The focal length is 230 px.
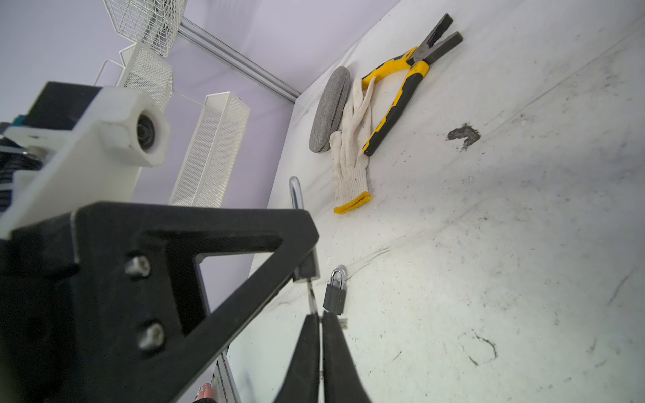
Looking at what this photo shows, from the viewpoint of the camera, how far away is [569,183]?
0.149 meters

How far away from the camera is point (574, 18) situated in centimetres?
17.2

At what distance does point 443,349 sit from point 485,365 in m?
0.029

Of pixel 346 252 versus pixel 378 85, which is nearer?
pixel 346 252

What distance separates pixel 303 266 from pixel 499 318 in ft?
0.512

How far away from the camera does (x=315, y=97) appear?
582 millimetres

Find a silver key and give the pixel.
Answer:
(311,297)

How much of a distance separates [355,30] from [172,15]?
0.371 meters

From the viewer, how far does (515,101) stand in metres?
0.190

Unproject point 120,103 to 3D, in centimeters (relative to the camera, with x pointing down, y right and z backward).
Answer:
(-4.2, -9.7, -11.0)

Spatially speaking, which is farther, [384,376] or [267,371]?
[267,371]

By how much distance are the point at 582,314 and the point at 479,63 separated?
0.212 metres

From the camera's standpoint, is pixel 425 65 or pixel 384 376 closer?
pixel 384 376

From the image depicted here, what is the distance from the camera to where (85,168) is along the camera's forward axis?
10.1 cm

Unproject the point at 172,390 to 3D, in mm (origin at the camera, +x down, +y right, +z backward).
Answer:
(50, -40, -61)

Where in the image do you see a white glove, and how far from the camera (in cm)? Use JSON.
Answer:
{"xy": [351, 164], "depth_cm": 33.6}

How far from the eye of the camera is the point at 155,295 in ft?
0.242

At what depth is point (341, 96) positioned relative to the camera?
42.0 cm

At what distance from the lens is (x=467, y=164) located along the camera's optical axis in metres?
0.208
